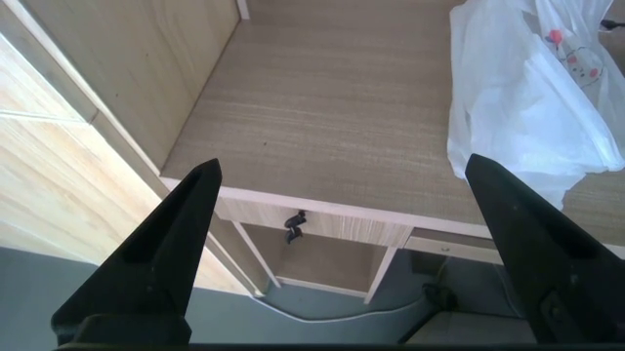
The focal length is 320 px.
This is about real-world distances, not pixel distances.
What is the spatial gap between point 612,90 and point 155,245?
52.7 cm

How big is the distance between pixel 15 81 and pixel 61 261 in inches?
45.39

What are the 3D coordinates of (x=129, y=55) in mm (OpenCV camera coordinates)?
(-187, -130, 319)

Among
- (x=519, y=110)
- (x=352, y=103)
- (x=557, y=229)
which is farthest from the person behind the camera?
(x=352, y=103)

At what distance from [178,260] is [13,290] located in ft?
4.73

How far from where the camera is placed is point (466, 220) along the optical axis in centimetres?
35.2

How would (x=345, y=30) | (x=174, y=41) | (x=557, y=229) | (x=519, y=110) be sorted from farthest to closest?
1. (x=345, y=30)
2. (x=174, y=41)
3. (x=519, y=110)
4. (x=557, y=229)

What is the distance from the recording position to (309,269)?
3.082ft

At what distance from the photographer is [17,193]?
0.49 metres

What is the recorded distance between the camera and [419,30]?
53.0 centimetres

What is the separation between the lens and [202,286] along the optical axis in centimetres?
92.5

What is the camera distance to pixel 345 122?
431 mm

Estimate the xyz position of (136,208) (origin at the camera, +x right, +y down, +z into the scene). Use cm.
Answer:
(-26.1, 3.9, 46.5)

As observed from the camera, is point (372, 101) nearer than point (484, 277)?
Yes

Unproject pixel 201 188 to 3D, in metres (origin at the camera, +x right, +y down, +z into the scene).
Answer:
(-0.038, 0.002, 0.107)

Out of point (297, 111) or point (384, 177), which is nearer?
point (384, 177)

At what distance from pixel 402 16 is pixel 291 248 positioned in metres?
0.69

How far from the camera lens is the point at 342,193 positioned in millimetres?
374

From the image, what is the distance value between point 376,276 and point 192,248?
67.1cm

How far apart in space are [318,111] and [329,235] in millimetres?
192

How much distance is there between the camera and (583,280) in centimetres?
7.2

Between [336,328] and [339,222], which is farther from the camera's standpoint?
[336,328]

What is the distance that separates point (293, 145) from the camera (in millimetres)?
413
